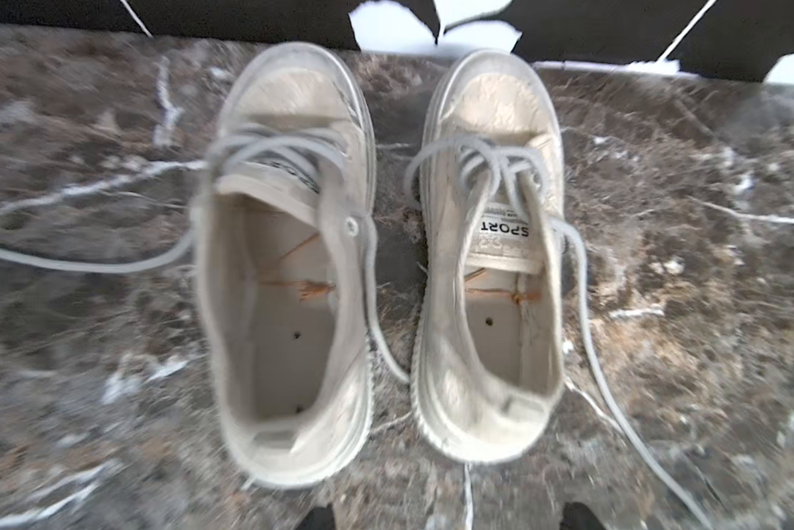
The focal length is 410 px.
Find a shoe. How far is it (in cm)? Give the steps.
Location: (280, 250)
Endpoints: (280, 487), (285, 44)
Size in the image = √((285 - 280)² + (487 - 44)²) = 443 px
Actual size ≈ 24.0 cm
Depth = focal length · actual size / size in the image = 410 · 24.0 / 443 = 22.2 cm
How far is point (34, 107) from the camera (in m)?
0.27
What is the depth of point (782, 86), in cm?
38.5
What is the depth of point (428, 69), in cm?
32.9
